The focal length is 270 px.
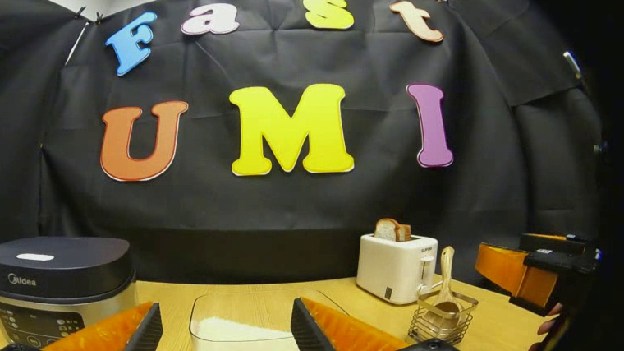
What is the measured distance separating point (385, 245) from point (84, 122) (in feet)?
3.403

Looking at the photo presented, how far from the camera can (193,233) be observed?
0.633 metres

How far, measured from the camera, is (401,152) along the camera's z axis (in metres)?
0.723

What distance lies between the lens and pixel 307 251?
69.2cm

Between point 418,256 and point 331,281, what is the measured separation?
0.291 metres

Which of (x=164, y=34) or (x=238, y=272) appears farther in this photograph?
(x=164, y=34)

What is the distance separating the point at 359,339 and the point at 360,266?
0.584 meters

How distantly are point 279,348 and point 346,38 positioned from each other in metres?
0.920

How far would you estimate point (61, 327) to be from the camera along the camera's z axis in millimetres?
125

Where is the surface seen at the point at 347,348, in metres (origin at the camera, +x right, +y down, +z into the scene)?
(0.022, 0.081, 0.088)

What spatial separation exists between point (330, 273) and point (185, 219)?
1.486 feet

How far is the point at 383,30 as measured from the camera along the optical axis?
0.785 m

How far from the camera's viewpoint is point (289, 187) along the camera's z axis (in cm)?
69.0

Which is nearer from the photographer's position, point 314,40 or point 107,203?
point 107,203

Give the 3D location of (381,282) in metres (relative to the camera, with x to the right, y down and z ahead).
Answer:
(0.176, 0.267, 0.544)

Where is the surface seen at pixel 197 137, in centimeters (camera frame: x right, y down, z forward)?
(-32.4, -13.0, 69.1)

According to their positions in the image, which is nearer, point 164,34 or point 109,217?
point 109,217

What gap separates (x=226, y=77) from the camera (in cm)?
72.8

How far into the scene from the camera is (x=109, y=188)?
0.613 meters

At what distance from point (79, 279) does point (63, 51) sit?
119.8cm

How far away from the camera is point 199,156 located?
2.231 ft
